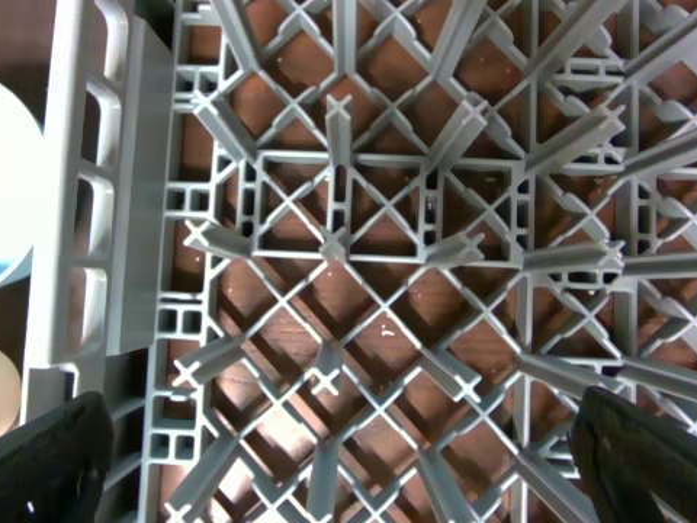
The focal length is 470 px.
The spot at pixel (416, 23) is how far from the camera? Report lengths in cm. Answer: 27.5 cm
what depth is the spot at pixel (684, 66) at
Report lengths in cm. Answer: 27.1 cm
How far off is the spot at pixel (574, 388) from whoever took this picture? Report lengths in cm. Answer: 21.4 cm
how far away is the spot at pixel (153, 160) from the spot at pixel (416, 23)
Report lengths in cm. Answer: 16.9 cm
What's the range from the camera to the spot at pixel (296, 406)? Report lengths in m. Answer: 0.265 m
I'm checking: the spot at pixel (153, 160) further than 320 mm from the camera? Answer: no
